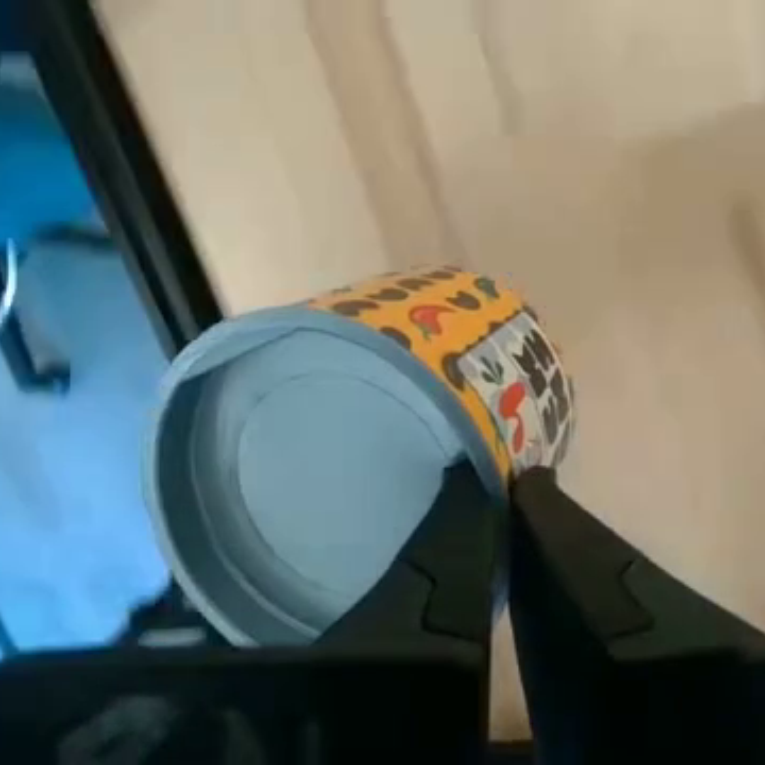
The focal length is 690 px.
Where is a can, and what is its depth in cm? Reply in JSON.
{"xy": [324, 485], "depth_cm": 11.7}
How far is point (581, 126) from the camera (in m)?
0.189
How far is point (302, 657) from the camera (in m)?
0.034
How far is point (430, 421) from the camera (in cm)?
10.5
